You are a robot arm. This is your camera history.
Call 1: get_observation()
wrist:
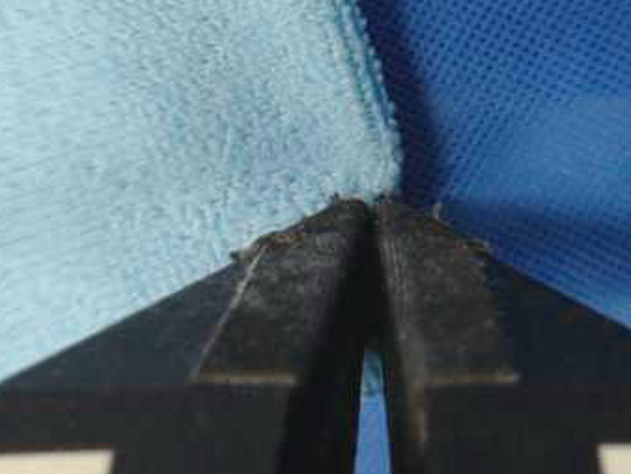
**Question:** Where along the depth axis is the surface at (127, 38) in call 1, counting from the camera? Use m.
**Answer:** 0.171 meters.

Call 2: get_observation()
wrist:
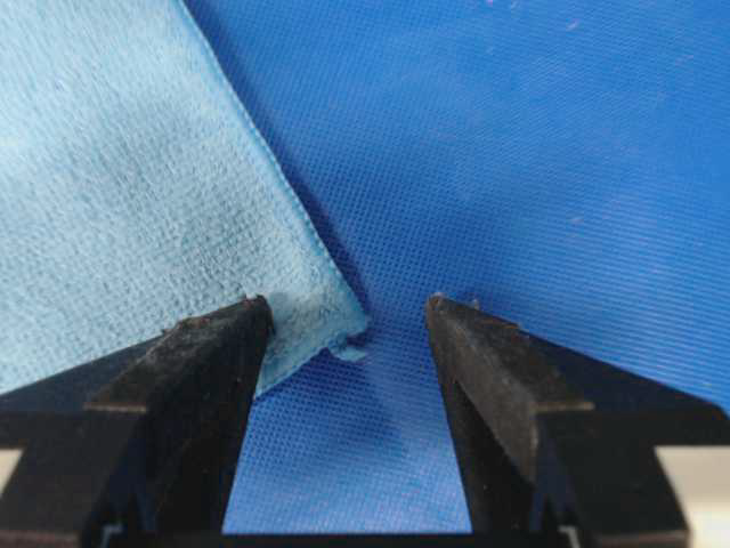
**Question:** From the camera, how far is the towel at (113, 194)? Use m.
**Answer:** 0.176 meters.

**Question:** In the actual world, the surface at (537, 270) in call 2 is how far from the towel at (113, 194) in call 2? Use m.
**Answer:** 0.104 meters.

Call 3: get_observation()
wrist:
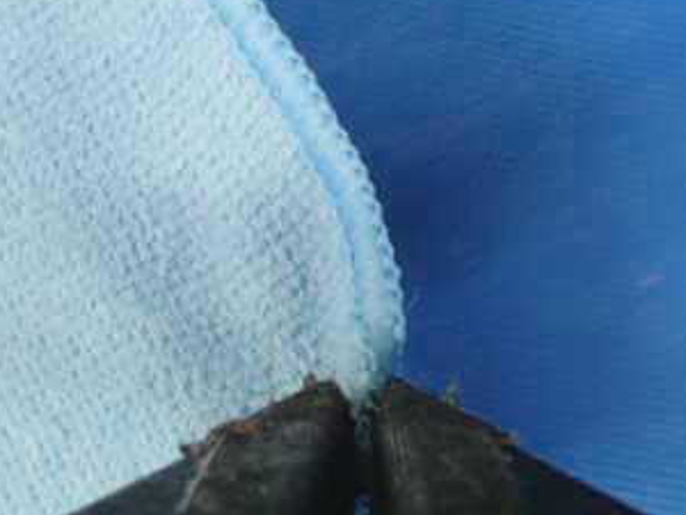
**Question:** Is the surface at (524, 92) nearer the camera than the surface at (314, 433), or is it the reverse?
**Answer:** The surface at (314, 433).

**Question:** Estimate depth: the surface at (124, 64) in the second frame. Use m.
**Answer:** 0.180 meters.

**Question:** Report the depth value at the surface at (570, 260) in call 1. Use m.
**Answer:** 0.166 meters.

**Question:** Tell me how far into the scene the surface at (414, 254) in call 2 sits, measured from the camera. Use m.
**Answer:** 0.180 meters.

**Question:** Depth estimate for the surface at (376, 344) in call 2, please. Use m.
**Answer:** 0.178 meters.

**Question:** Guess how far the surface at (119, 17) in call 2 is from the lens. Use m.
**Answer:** 0.181 meters.

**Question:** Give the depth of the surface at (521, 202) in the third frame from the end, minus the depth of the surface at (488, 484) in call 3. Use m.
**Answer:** 0.054 meters.

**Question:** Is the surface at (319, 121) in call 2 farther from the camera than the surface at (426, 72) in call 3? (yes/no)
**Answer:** No.

